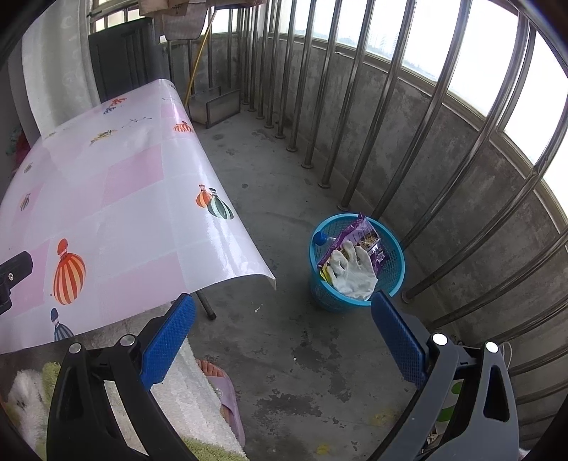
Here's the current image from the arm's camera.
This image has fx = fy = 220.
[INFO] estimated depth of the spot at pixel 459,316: 46.7 cm.
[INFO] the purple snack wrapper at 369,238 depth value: 51.9 cm.
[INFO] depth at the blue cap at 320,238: 49.8 cm.
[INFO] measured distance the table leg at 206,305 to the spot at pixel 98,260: 44.9 cm.
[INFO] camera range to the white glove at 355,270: 50.1 cm.
